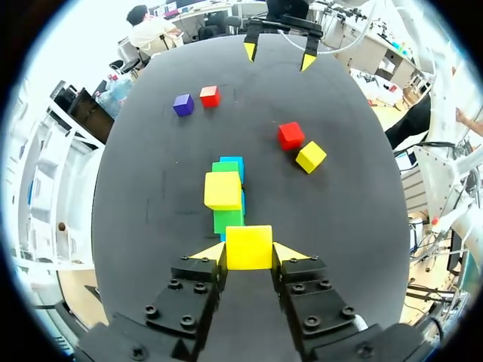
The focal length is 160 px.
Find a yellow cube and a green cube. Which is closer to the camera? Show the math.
Yellow cube: pixel (249, 243), depth ≈ 9.9 cm
Green cube: pixel (232, 218), depth ≈ 16.0 cm
Depths: 9.9 < 16.0
Closer: yellow cube
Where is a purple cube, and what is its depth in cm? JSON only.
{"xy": [183, 105], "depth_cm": 25.7}
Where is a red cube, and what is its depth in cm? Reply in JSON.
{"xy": [210, 97], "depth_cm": 26.1}
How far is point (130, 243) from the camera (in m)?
0.21
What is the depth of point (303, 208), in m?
0.22
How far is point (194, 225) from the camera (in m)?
0.22
